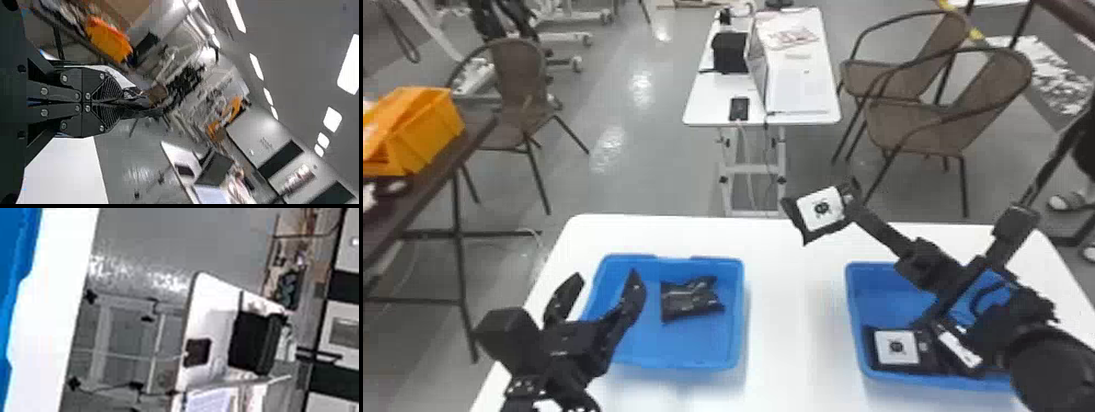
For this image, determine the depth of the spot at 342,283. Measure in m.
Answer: 8.39
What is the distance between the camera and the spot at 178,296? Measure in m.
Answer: 2.82
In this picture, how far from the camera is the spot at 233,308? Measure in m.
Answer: 1.48
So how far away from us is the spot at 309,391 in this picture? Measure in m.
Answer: 8.72
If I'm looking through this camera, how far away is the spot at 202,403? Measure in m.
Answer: 1.34
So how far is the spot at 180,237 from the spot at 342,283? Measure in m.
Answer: 6.57
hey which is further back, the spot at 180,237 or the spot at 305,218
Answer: spot at 305,218
